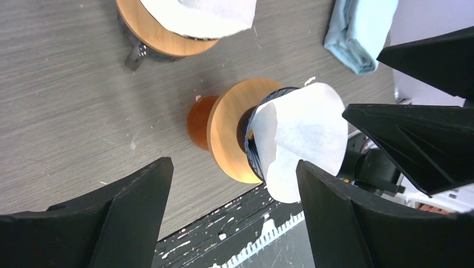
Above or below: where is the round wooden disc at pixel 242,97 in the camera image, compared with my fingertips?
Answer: Above.
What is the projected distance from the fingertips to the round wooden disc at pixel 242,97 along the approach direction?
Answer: 4.5 in.
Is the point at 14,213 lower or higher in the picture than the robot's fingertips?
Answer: Lower.
